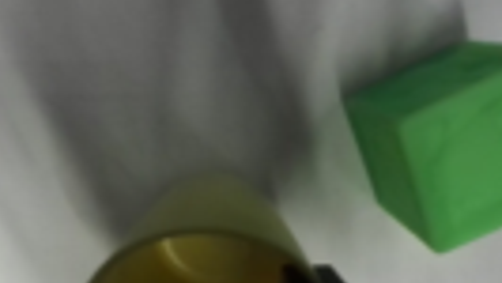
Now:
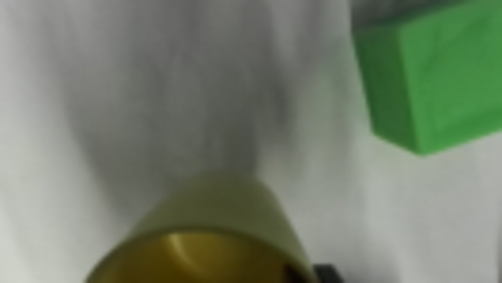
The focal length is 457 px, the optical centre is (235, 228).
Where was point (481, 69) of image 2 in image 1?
[500, 153]
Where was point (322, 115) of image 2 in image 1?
[319, 192]
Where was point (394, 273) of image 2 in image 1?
out of view
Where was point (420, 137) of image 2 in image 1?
[434, 234]
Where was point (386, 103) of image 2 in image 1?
[391, 187]
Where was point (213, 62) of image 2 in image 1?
[189, 154]
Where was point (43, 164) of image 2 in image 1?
out of view
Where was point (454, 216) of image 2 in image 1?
[477, 277]
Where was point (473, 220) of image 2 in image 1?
[499, 278]
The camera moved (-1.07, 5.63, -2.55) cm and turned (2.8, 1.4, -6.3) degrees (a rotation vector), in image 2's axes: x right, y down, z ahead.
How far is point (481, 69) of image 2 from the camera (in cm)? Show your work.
Same point in image 1: (500, 153)
Lens distortion: small
With the camera's turn undone = (500, 153) rotated by (-2.8, -1.4, 6.3) degrees = (489, 205)
Disparity in y = 205 − 69 = 136 px
Pixels from centre = 205 − 228 = -23 px
Depth = (focal length × move down − pixels from centre × move ahead) ÷ disparity = (457 × 5.63 − (-23) × (-2.55)) ÷ 136 = (2572.91 − 58.65) ÷ 136 = 2514.26 ÷ 136 = 18.5 cm
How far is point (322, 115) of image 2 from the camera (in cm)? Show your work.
Same point in image 1: (319, 192)
Lens distortion: small
With the camera's turn undone = (319, 192) rotated by (-2.8, -1.4, 6.3) degrees = (310, 223)
Disparity in y = 223 − 115 = 108 px
Pixels from centre = 223 − 228 = -5 px
Depth = (focal length × move down − pixels from centre × move ahead) ÷ disparity = (457 × 5.63 − (-5) × (-2.55)) ÷ 108 = (2572.91 − 12.75) ÷ 108 = 2560.16 ÷ 108 = 23.7 cm
